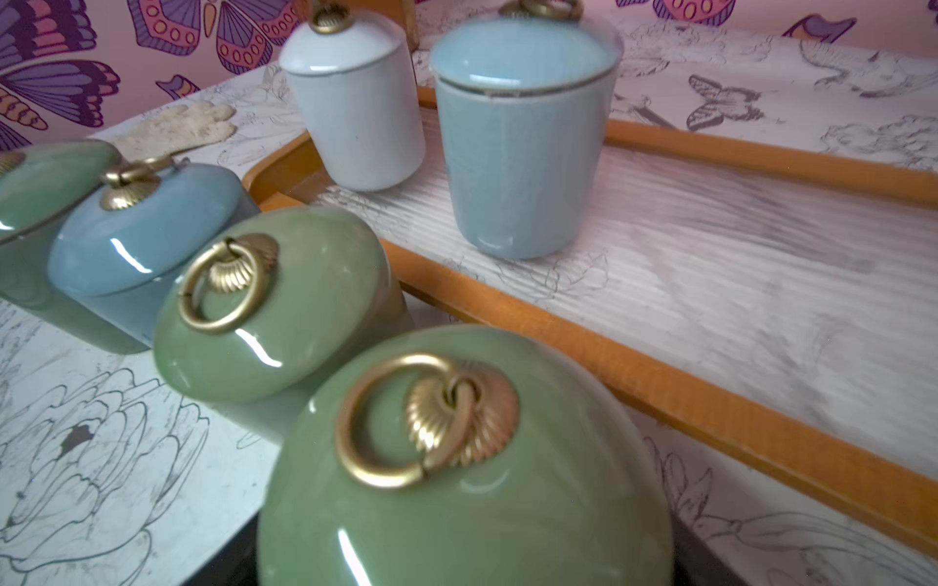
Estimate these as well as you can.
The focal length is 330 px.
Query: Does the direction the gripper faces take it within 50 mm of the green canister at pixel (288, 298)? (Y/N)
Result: N
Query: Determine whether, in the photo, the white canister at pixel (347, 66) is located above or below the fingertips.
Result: In the photo, the white canister at pixel (347, 66) is above the fingertips.
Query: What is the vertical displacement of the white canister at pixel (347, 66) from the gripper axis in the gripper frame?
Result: Jog 108 mm up.
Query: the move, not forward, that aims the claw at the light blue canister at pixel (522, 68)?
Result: I'd say 21 mm to the right and 101 mm up.
